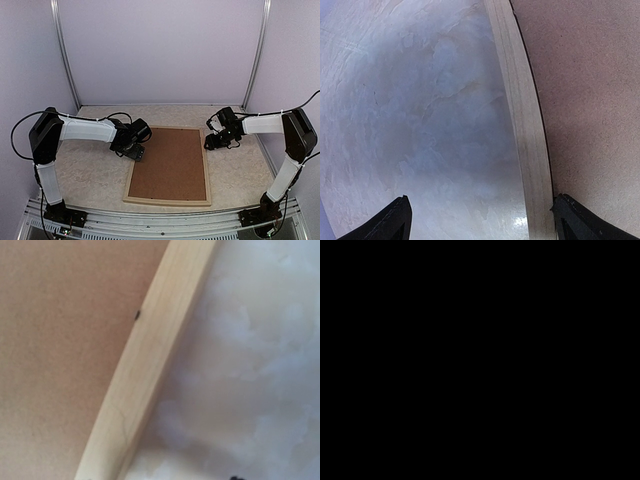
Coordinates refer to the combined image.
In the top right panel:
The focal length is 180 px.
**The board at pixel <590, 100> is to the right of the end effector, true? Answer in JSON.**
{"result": true}

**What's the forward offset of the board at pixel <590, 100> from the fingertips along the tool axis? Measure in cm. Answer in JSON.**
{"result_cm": 3}

